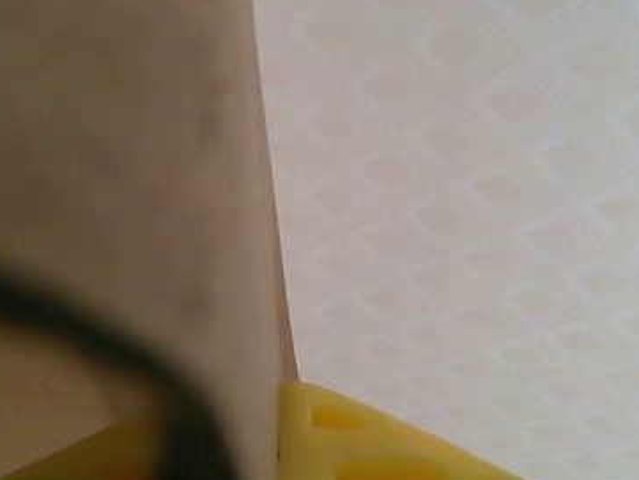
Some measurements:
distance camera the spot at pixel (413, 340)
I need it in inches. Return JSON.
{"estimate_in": 22.3}
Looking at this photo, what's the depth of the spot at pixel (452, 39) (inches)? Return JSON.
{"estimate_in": 14.7}
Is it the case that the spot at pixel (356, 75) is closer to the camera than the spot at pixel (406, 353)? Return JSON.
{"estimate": true}
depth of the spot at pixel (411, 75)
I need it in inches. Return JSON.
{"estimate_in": 15.6}
